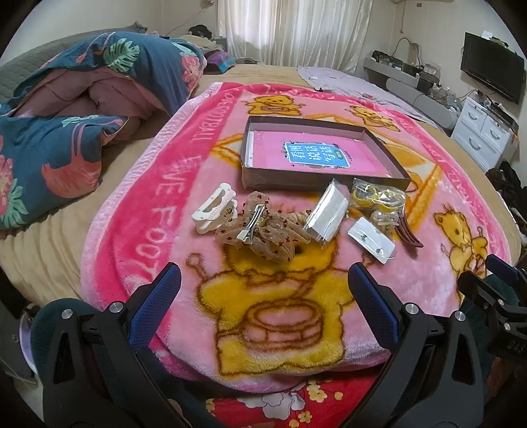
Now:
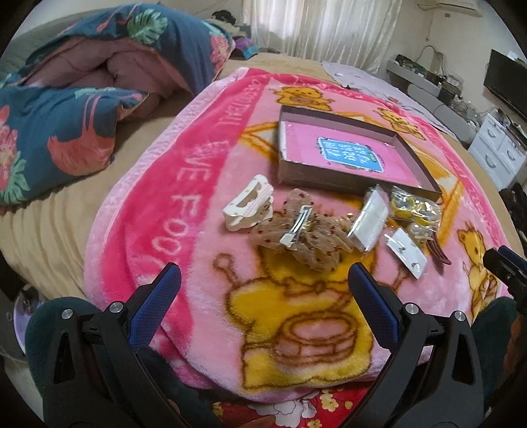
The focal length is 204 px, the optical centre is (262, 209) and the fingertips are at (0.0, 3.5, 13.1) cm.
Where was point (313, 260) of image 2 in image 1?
[269, 252]
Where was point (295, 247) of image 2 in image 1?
[250, 241]
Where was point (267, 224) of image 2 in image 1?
[228, 224]
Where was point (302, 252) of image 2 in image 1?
[257, 245]
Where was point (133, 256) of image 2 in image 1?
[120, 261]
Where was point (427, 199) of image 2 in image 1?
[390, 187]
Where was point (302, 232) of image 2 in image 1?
[255, 227]
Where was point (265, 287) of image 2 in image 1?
[230, 279]
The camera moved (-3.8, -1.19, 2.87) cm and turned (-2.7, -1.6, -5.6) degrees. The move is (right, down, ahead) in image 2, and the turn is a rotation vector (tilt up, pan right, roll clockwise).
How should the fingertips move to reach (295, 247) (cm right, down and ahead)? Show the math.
Same point in image 1: (250, 241)
Lens distortion: small
With the camera's turn undone = (250, 241) rotated by (2.7, 1.6, 5.6) degrees = (253, 230)
Shift in x = 253 - 295 = -42 px
Pixels from centre = 253 - 262 = -9 px
Depth = (focal length * move right - pixels from centre * move ahead) / shift = (204 * (-3.8) - (-9) * 2.87) / (-42) = (-775.2 - (-25.83)) / (-42) = -749.37 / (-42) = 17.8 cm
Right of the camera = (x - centre x) * depth / focal length = (295 - 262) * 17.8 / 204 = 2.9 cm
Down from the camera = (y - centre y) * depth / focal length = (247 - 209) * 17.8 / 204 = 3.3 cm
Offset = (right, down, depth) - fingertips = (2.9, 3.3, 17.8) - (0.0, 3.5, 13.1) = (2.9, -0.2, 4.7) cm
Between the fingers? no
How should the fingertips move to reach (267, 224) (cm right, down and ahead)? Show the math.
Same point in image 1: (228, 224)
Lens distortion: small
With the camera's turn undone = (228, 224) rotated by (2.7, 1.6, 5.6) degrees = (233, 211)
Shift in x = 233 - 267 = -34 px
Pixels from centre = 233 - 262 = -29 px
Depth = (focal length * move right - pixels from centre * move ahead) / shift = (204 * (-3.8) - (-29) * 2.87) / (-34) = (-775.2 - (-83.23)) / (-34) = -691.97 / (-34) = 20.4 cm
Right of the camera = (x - centre x) * depth / focal length = (267 - 262) * 20.4 / 204 = 0.5 cm
Down from the camera = (y - centre y) * depth / focal length = (224 - 209) * 20.4 / 204 = 1.5 cm
Offset = (right, down, depth) - fingertips = (0.5, 1.5, 20.4) - (0.0, 3.5, 13.1) = (0.5, -2.0, 7.3) cm
Between the fingers? no
